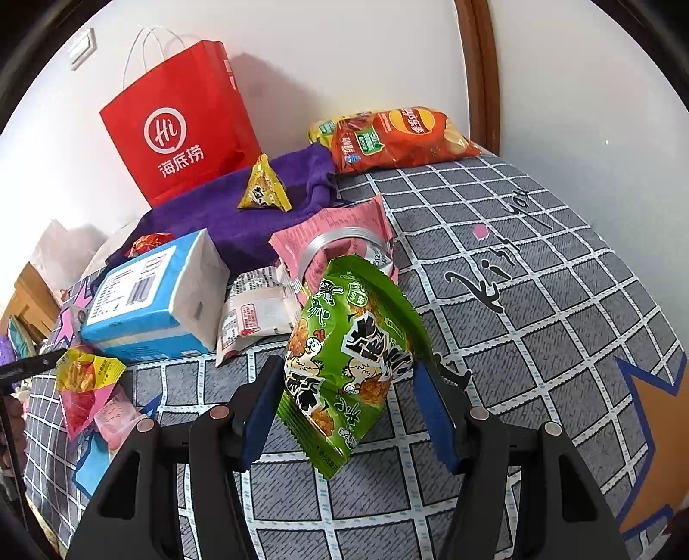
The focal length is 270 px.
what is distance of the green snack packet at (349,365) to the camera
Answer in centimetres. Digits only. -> 8.9
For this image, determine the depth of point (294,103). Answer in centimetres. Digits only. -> 40.7
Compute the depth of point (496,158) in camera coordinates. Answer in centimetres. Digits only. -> 31.2
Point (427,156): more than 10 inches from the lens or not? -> Yes.
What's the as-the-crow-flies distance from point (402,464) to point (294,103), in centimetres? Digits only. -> 55.7
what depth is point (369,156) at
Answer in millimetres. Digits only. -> 303
